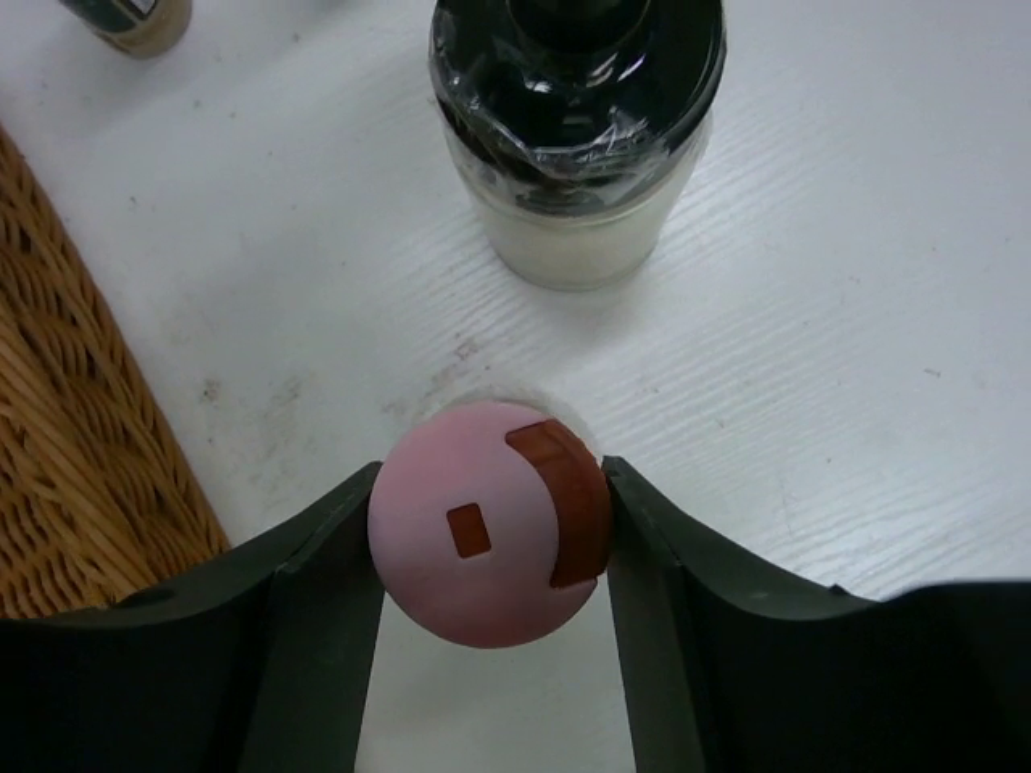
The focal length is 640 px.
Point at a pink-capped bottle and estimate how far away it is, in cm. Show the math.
Position in the image: (467, 580)
Edges: (489, 401), (489, 648)
Span in the image = 648 - 401 = 247 px
True span ~ 4.5 cm
Distance = focal length * true span / span in the image = 640 * 4.5 / 247 = 11.7 cm
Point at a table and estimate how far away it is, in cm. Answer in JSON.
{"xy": [806, 403], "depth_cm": 21.7}
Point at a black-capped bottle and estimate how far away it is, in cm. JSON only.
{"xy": [572, 129], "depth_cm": 11.5}
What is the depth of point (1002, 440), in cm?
21.1
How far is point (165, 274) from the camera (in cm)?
23.7
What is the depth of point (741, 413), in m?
0.218
